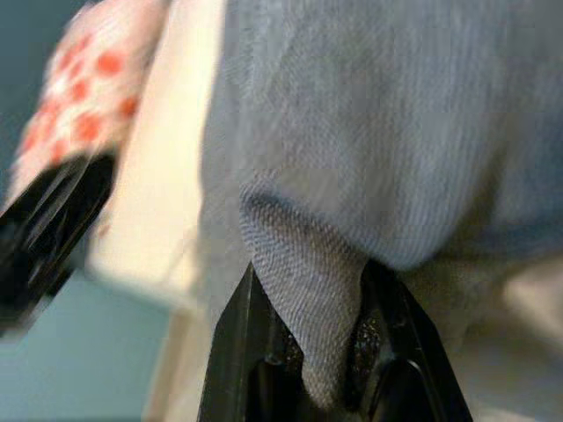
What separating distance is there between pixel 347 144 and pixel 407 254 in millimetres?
25

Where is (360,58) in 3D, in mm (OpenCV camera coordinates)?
(13, -25, 61)

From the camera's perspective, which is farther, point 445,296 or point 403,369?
point 445,296

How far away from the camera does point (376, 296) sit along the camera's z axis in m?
0.067

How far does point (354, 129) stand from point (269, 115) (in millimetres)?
15

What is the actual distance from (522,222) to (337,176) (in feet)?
0.146

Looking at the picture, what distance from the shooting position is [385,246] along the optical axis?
0.068 meters

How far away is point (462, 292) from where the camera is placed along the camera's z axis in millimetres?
87

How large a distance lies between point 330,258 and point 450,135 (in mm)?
29

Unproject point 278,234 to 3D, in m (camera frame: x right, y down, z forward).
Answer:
(-0.001, 0.006, 0.064)

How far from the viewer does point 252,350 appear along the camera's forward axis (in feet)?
0.205

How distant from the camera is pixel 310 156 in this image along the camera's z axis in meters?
0.063

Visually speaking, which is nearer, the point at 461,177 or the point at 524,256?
the point at 461,177

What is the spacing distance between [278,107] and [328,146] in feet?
0.038

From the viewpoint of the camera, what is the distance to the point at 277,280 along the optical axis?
6.6cm

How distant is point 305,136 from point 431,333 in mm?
44

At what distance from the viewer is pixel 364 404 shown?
68 mm

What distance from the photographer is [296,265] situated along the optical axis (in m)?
0.065

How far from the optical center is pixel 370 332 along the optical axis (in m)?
0.066

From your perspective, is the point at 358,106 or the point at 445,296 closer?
the point at 358,106

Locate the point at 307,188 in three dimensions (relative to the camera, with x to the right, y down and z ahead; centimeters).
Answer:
(0.4, -0.3, 6.2)
